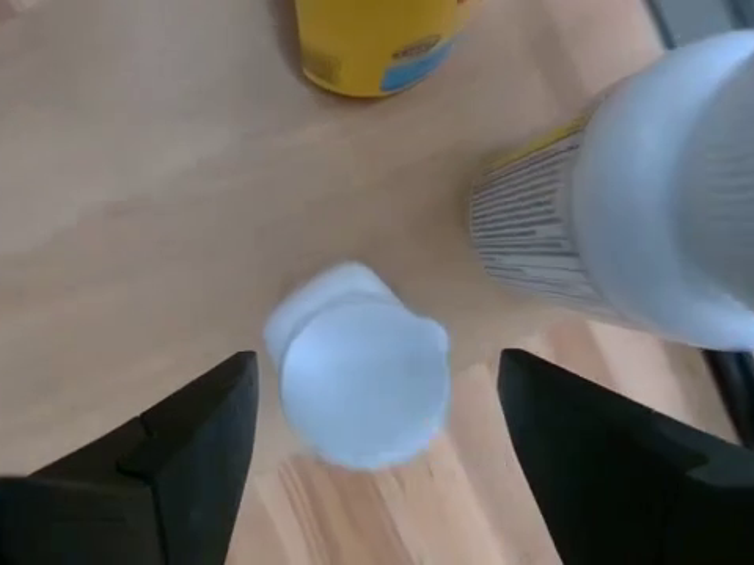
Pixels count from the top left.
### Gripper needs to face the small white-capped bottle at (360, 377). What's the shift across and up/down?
0.6 cm to the left, then 0.3 cm down

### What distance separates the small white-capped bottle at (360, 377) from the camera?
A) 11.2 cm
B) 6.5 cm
A

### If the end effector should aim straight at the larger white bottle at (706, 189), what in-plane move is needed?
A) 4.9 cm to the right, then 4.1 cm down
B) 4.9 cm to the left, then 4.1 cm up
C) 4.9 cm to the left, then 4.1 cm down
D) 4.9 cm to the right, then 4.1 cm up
D

